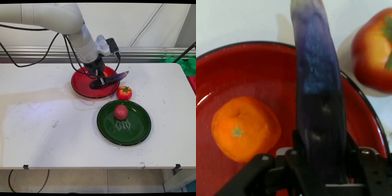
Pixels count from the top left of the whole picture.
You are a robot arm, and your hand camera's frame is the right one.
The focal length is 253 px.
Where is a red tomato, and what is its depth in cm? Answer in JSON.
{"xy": [381, 50], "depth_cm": 21.0}
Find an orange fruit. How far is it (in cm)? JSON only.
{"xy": [245, 127], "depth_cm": 23.5}
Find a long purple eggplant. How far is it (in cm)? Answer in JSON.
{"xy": [317, 92], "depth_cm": 15.9}
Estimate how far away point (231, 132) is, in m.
0.236
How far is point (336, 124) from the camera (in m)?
0.155
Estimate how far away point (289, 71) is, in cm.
26.6
